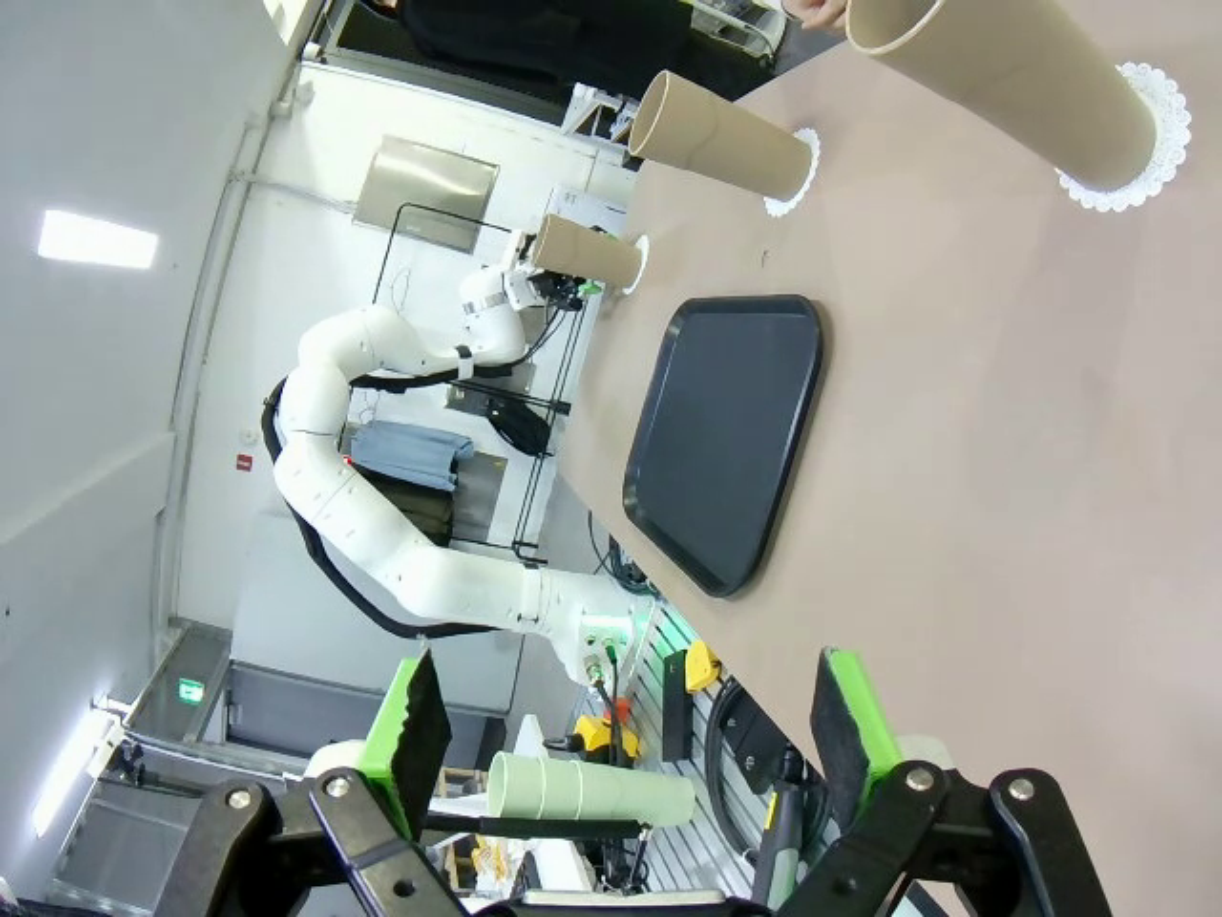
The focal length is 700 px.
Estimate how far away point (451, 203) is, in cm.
407.8
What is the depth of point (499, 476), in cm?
452.9
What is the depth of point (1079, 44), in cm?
20.9
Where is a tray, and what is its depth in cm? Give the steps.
Pixel: (737, 440)
Edges: (682, 569), (761, 296)
Size in pixels = sqrt((761 - 682)^2 + (569 - 296)^2) = 284 px
Physical size: about 26.5 cm
Distance from the camera = focal length * physical size / size in pixels = 700 * 26.5 / 284 = 65.3 cm
